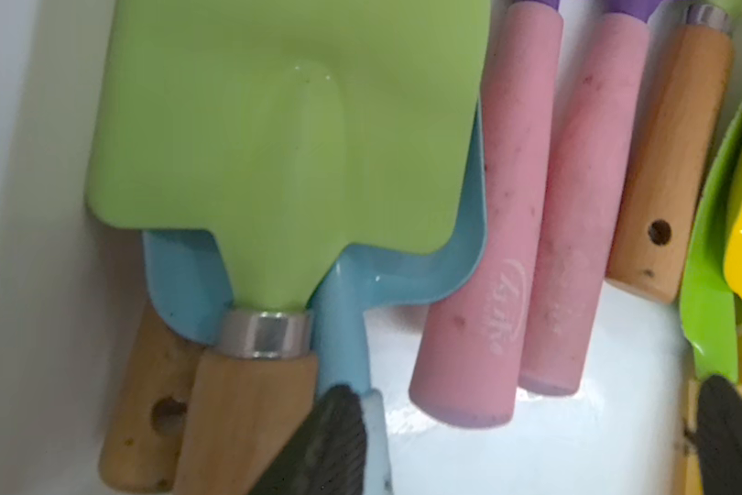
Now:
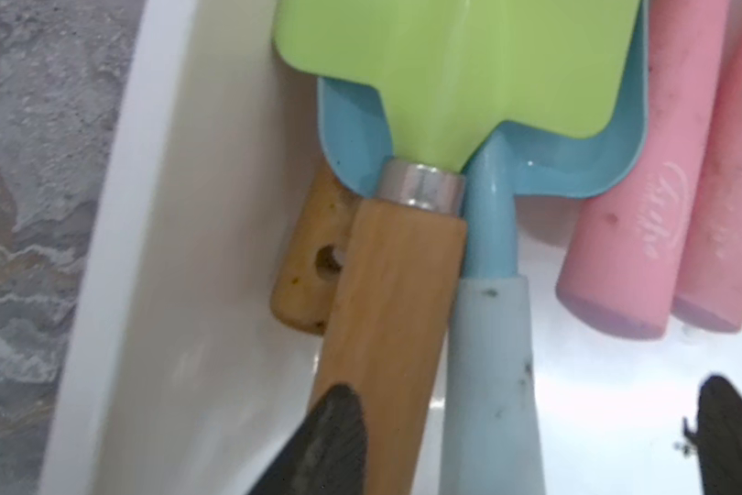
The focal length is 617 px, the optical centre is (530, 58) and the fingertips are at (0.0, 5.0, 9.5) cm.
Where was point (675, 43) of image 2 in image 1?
[508, 141]
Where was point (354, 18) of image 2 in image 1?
[181, 165]
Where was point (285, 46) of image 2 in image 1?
[103, 206]
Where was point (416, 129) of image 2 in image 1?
[256, 272]
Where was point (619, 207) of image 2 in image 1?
[465, 309]
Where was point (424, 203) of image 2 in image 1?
[271, 351]
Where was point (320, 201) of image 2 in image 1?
[151, 351]
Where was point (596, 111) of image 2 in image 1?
[440, 227]
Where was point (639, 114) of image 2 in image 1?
[479, 216]
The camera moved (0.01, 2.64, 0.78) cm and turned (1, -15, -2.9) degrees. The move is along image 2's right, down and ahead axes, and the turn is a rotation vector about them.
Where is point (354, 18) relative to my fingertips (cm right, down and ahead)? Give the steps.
Same point in image 1: (181, 165)
Lens distortion: small
With the camera's turn undone = (181, 165) rotated by (-1, 15, 2.9) degrees = (365, 152)
Shift in y = 152 - 18 = 134 px
Pixels from centre = 152 - 58 = 94 px
Depth = (focal length · move down - pixels from centre · move ahead) / shift = (617 · 2.64 - 94 · 0.78) / 134 = (1628.88 - 73.32) / 134 = 1555.56 / 134 = 11.6 cm
Right of the camera = (x - centre x) · depth / focal length = (354 - 530) · 11.6 / 617 = -3.3 cm
Down from the camera = (y - centre y) · depth / focal length = (18 - 58) · 11.6 / 617 = -0.8 cm
Offset = (right, down, depth) - fingertips = (-3.3, -0.8, 11.6) - (0.0, 5.0, 9.5) = (-3.3, -5.8, 2.1) cm
Between the fingers? no
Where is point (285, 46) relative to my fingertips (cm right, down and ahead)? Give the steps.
Same point in image 1: (103, 206)
Lens distortion: small
With the camera's turn undone = (103, 206) rotated by (-1, 15, 2.9) degrees = (302, 182)
Shift in y = 182 - 46 = 136 px
Pixels from centre = 182 - 58 = 124 px
Depth = (focal length · move down - pixels from centre · move ahead) / shift = (617 · 2.64 - 124 · 0.78) / 136 = (1628.88 - 96.72) / 136 = 1532.16 / 136 = 11.3 cm
Right of the camera = (x - centre x) · depth / focal length = (285 - 530) · 11.3 / 617 = -4.5 cm
Down from the camera = (y - centre y) · depth / focal length = (46 - 58) · 11.3 / 617 = -0.2 cm
Offset = (right, down, depth) - fingertips = (-4.5, -0.2, 11.3) - (0.0, 5.0, 9.5) = (-4.5, -5.2, 1.8) cm
Between the fingers? no
